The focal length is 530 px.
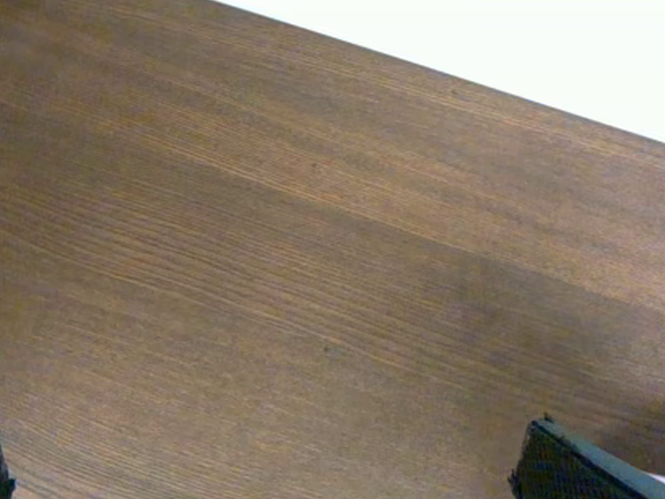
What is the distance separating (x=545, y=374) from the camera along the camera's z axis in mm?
420

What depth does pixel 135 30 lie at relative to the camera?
1.429 ft

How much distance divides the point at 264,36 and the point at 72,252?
24.3 cm

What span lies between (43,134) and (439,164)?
1.058 feet

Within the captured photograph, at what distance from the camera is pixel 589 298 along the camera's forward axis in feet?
1.454

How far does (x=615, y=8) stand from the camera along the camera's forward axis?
382 mm

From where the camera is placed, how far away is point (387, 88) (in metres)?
0.462

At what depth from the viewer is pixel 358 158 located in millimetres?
440

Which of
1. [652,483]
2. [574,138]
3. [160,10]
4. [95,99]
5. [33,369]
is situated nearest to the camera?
[652,483]

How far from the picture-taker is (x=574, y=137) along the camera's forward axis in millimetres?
481

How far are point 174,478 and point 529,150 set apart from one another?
1.261 feet

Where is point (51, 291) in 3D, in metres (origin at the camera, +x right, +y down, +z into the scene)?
(-0.208, 0.031, 0.368)

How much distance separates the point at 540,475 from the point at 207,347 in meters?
0.315

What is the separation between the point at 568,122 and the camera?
484 mm

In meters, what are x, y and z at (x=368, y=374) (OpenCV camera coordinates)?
(0.026, 0.093, 0.395)

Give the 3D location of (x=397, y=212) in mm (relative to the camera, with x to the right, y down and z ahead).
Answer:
(50, -30, 433)

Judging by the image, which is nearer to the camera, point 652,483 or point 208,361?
point 652,483

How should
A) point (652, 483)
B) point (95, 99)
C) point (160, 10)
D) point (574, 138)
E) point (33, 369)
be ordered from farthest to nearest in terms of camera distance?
point (574, 138)
point (160, 10)
point (95, 99)
point (33, 369)
point (652, 483)

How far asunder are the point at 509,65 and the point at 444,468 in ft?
1.060

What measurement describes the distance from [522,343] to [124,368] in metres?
0.301

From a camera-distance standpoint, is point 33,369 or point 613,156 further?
point 613,156

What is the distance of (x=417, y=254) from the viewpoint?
42.7cm

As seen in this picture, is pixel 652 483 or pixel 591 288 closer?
pixel 652 483
